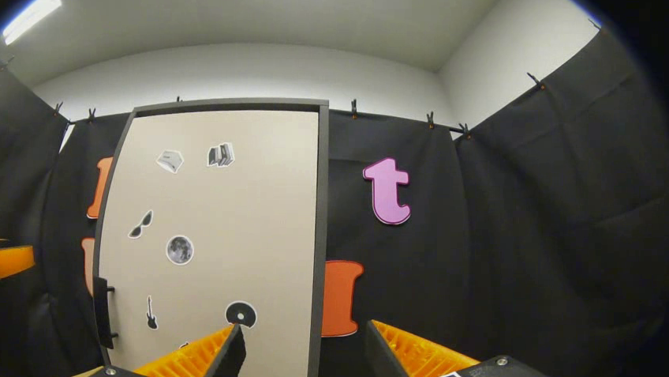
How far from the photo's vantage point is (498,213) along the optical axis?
583mm

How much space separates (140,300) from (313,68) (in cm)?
131.9

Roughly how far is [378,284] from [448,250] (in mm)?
223

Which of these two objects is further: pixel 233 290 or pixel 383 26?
pixel 383 26

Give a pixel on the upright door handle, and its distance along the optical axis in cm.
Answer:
(102,311), 15.8 cm

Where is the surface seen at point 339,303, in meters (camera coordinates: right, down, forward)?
(0.019, 0.304, 0.540)

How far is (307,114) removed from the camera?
0.296 meters

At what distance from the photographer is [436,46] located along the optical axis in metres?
1.184

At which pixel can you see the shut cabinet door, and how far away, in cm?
(212, 277), 21.3 cm

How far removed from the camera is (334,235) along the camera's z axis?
598mm

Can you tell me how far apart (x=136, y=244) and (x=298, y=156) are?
21.5 centimetres

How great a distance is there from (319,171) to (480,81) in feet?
4.148

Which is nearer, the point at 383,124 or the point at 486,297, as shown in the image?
the point at 486,297

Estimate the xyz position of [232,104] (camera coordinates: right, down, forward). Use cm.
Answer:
(-12.3, -12.2, 28.2)

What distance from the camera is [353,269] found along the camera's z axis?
22.56 inches

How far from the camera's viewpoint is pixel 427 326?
0.538 meters

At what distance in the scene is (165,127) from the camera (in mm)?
262

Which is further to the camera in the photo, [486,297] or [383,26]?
[383,26]

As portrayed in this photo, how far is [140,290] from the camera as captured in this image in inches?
7.51
